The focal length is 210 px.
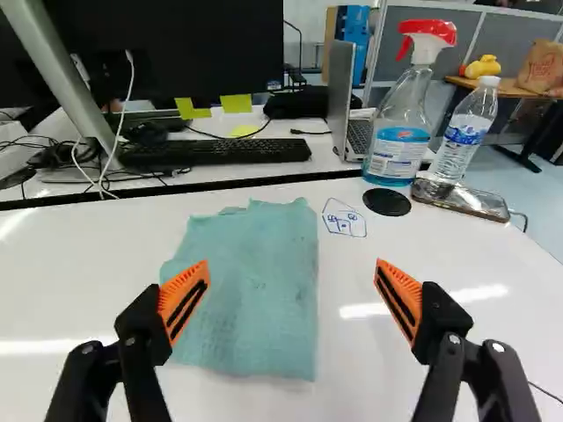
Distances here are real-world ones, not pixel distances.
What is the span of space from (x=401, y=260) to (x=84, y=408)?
33.7cm

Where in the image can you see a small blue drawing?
(344, 218)

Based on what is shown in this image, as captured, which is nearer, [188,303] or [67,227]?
[188,303]

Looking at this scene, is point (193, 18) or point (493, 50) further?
point (493, 50)

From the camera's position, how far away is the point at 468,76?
1727 mm

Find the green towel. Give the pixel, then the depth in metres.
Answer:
(255,285), 0.265 metres

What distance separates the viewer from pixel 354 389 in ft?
0.64

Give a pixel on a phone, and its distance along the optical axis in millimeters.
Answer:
(461, 198), 401 millimeters

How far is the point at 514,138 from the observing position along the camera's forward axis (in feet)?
7.42

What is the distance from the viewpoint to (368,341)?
0.23m

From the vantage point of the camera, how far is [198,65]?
0.44 m

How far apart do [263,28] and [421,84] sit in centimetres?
33.8

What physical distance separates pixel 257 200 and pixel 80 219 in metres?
0.30

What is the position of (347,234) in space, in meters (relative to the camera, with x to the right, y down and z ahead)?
(0.096, 0.025, 0.350)

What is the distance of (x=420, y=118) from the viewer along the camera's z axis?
1.207 feet

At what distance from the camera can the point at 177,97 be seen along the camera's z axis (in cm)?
46.6

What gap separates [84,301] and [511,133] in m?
3.48

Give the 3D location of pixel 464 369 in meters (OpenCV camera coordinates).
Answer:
(0.088, 0.076, 0.102)

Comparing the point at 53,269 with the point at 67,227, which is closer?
the point at 53,269

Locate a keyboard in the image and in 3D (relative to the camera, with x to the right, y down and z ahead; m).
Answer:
(215, 151), at (-0.179, -0.162, 0.505)

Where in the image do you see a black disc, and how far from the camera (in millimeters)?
(387, 201), 409 millimeters

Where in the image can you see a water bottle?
[463, 133]

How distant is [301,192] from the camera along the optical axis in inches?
17.41
